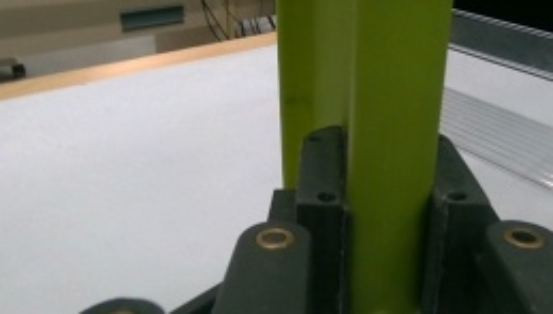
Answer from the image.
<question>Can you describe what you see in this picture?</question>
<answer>A dark gripper is around an upright yellow-green object above a white surface with a wood-coloured edge, with a clear ribbed item to the right and some cables in the background.</answer>
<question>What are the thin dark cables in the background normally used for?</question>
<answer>Carrying power or data.</answer>
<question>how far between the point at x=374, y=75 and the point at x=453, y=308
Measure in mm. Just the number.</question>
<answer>40</answer>
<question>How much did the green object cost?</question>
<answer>I can't tell from the photo.</answer>
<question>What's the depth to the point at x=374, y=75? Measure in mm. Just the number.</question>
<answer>62</answer>
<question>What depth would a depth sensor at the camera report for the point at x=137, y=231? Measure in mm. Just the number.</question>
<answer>252</answer>
